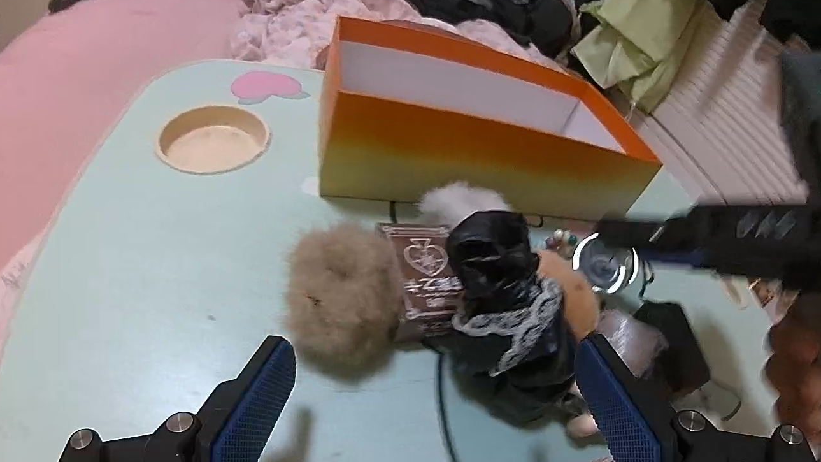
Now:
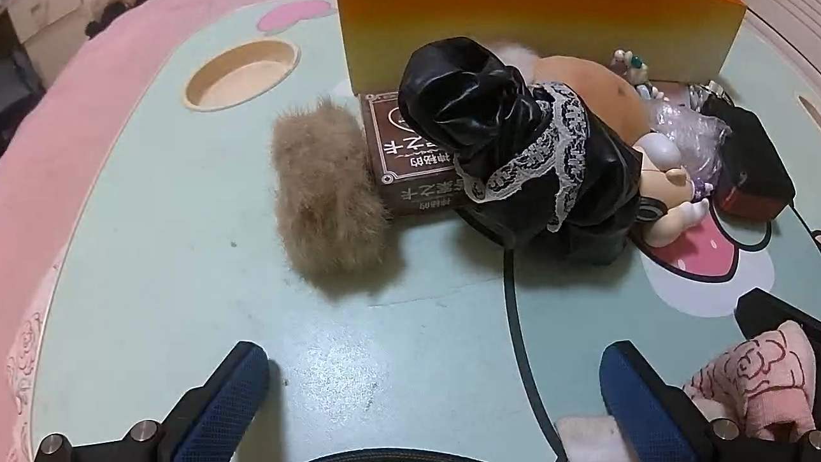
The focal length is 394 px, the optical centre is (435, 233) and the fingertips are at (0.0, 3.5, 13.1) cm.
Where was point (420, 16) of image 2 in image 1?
[397, 143]
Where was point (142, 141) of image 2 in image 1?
[112, 179]
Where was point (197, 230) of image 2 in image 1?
[172, 294]
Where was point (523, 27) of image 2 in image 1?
[482, 169]
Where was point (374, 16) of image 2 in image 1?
[357, 133]
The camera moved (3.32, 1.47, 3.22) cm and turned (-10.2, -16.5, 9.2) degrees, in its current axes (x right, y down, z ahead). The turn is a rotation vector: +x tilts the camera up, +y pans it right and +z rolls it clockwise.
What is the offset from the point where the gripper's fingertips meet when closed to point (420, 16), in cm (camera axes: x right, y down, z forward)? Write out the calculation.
In image 1: (397, 143)
Lens distortion: large, but it has little effect on this depth
With the camera's turn undone = (397, 143) rotated by (10.2, 16.5, -9.2) degrees = (491, 62)
Parallax in x = 491 - 420 = 71 px
Pixels from centre = 491 - 435 = 56 px
Depth = (focal length * move right - pixels from centre * move ahead) / parallax = (394 * 3.32 - 56 * 3.22) / 71 = (1308.08 - 180.32) / 71 = 1127.76 / 71 = 15.9 cm
Right of the camera: about -0.7 cm
Down from the camera: about -9.8 cm
Offset = (right, down, depth) - fingertips = (-0.7, -9.8, 15.9) - (0.0, 3.5, 13.1) = (-0.7, -13.3, 2.8) cm
Between the fingers? no
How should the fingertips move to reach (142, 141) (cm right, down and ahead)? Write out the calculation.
In image 1: (112, 179)
Lens distortion: large, but it has little effect on this depth
With the camera's turn undone = (112, 179) rotated by (10.2, 16.5, -9.2) degrees = (255, 158)
Parallax in x = 255 - 142 = 113 px
Pixels from centre = 255 - 435 = -180 px
Depth = (focal length * move right - pixels from centre * move ahead) / parallax = (394 * 3.32 - (-180) * 3.22) / 113 = (1308.08 - (-579.6)) / 113 = 1887.68 / 113 = 16.7 cm
Right of the camera: about -16.1 cm
Down from the camera: about -5.0 cm
Offset = (right, down, depth) - fingertips = (-16.1, -5.0, 16.7) - (0.0, 3.5, 13.1) = (-16.1, -8.5, 3.6) cm
Between the fingers? no
